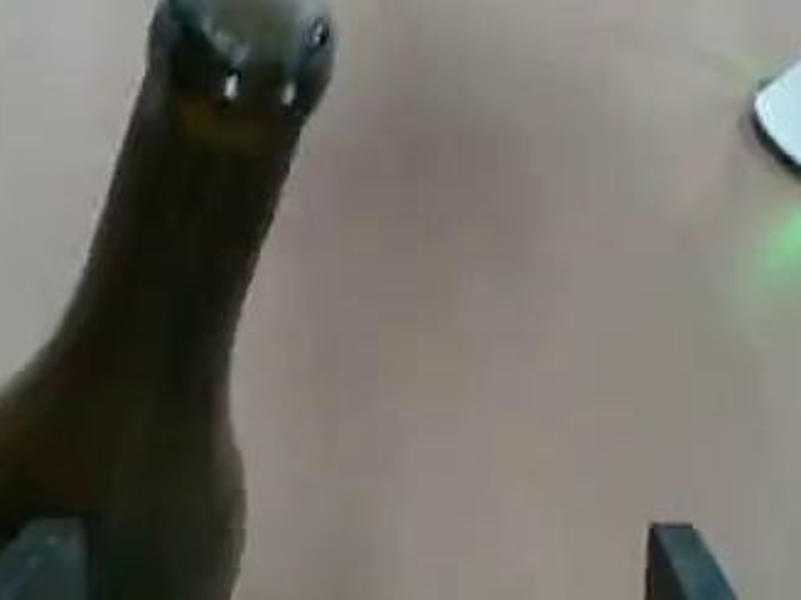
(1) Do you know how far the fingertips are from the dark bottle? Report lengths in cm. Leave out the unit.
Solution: 7.5
